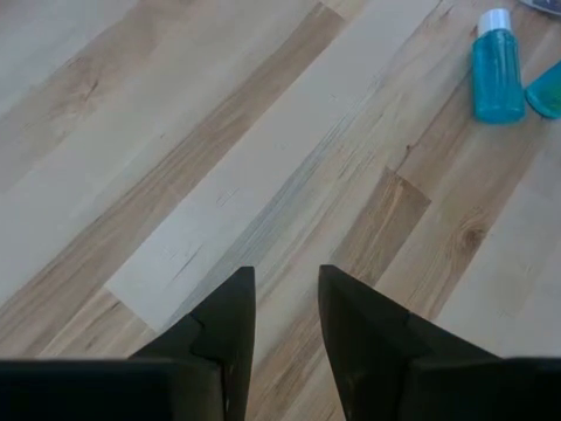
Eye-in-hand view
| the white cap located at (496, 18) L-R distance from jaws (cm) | 18 right |
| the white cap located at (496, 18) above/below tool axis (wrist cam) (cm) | 10 up |
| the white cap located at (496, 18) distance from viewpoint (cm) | 29 |
